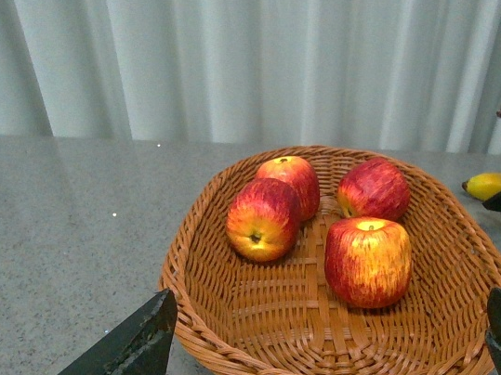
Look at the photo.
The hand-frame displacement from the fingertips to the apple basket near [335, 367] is 2 centimeters to the right, 14 centimeters down and 9 centimeters forward.
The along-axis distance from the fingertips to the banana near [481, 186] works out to 36 centimeters.
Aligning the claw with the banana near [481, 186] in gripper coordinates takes 24 centimeters to the right and 13 centimeters down.
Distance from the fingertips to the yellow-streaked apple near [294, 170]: 28 centimeters.
